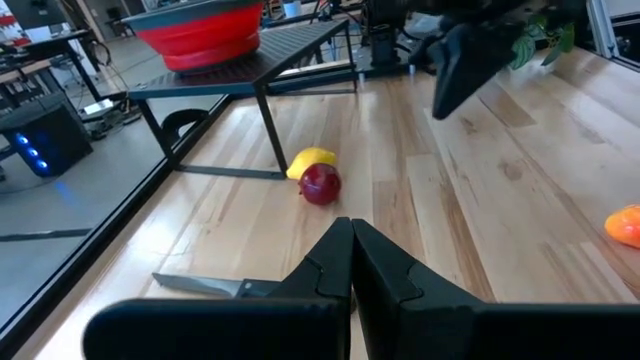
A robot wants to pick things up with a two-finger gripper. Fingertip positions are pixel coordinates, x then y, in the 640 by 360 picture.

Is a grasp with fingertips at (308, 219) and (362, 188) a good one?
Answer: No

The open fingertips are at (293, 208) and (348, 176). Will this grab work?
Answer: Yes

